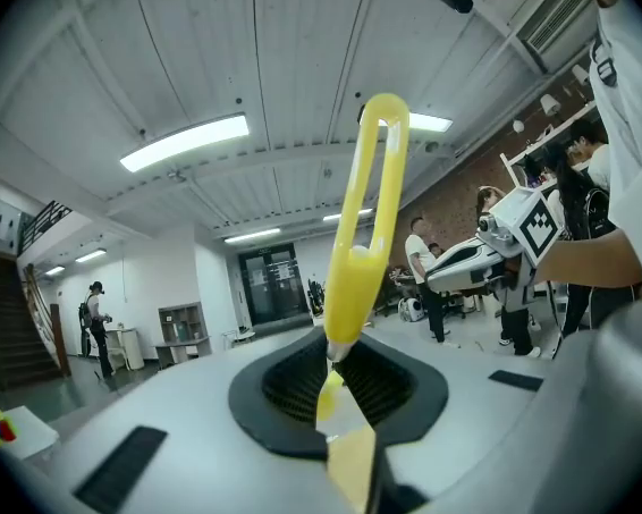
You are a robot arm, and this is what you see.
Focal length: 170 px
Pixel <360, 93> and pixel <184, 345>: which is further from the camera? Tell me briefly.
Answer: Pixel <184, 345> is more distant.
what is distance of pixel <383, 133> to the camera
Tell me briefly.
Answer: Maybe 193 cm.
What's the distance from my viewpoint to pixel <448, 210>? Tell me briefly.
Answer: 289 cm.
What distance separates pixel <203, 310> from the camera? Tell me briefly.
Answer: Roughly 261 cm from the viewpoint.
